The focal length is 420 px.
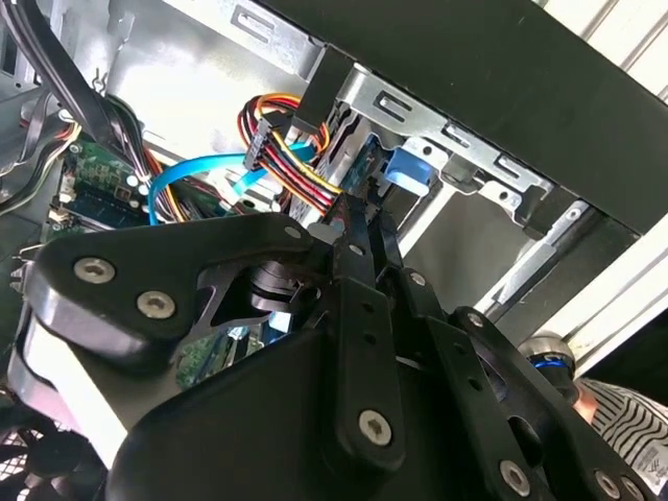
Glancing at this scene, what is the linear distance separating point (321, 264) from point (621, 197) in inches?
4.23

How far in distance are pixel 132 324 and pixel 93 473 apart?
35.3cm

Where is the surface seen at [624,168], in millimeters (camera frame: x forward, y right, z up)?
(135, 96, 26)

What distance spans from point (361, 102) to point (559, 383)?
380mm

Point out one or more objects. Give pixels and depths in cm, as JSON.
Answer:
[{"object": "cage", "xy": [470, 146], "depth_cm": 13.5}, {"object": "disk", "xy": [408, 172], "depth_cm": 15.0}]

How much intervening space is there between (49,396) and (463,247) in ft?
0.70

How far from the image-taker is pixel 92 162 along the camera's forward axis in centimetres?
29.5

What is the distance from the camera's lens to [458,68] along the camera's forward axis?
11.7cm

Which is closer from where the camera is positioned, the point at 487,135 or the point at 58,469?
the point at 487,135

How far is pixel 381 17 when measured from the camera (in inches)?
4.35

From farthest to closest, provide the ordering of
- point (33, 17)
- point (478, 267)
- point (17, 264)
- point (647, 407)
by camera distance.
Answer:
point (647, 407) > point (17, 264) > point (478, 267) > point (33, 17)

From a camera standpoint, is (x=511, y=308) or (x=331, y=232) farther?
(x=511, y=308)

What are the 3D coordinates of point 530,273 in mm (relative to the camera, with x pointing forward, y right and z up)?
(164, 79, -10)

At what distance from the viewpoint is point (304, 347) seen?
0.08 meters

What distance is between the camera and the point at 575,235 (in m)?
0.15

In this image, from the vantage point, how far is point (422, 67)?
0.384 ft

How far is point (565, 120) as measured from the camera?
0.413 feet

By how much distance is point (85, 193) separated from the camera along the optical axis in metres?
0.30
